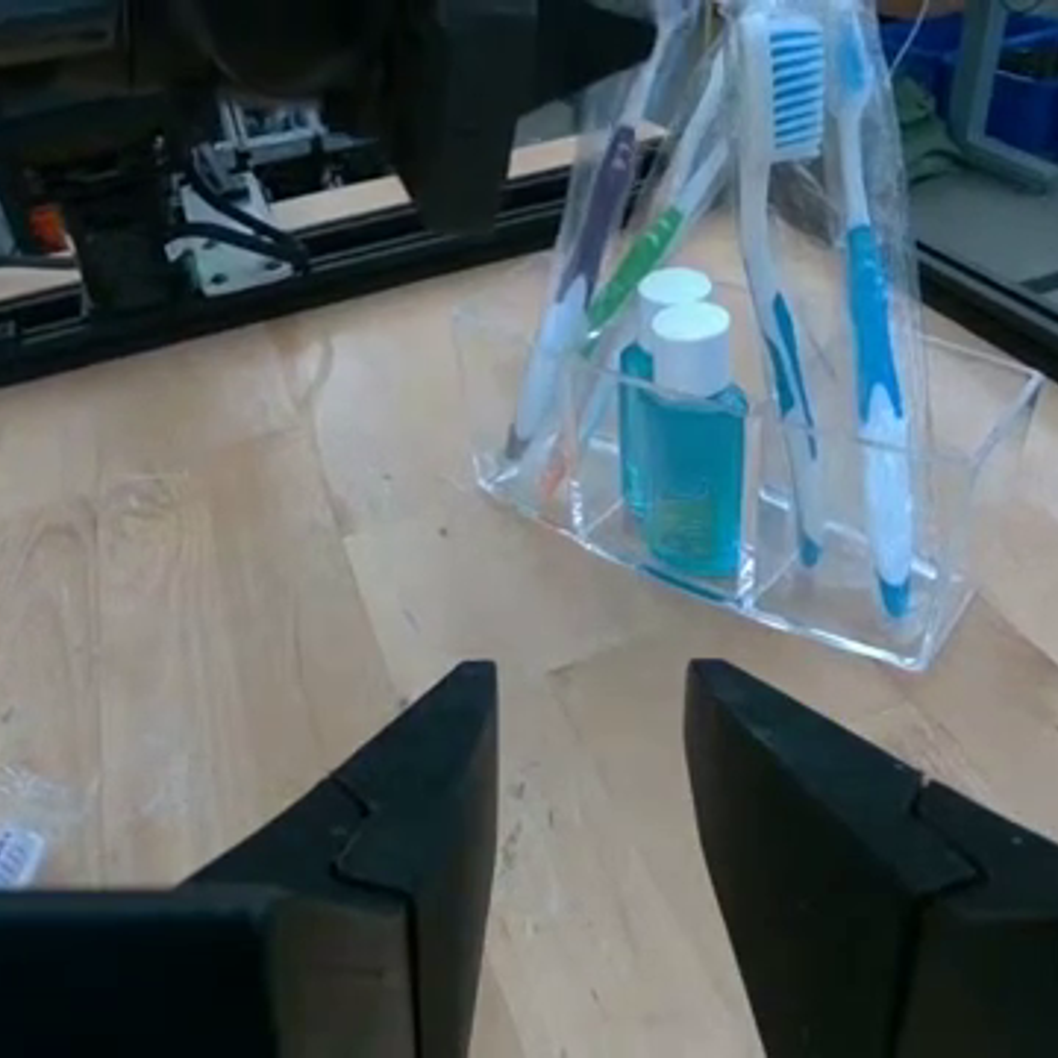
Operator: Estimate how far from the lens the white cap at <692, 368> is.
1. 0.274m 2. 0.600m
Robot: 1
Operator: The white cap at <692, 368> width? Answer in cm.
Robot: 2.2cm
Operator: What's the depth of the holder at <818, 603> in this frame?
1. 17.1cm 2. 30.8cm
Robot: 2
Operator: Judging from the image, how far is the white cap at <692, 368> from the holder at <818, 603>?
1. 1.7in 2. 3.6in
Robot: 2
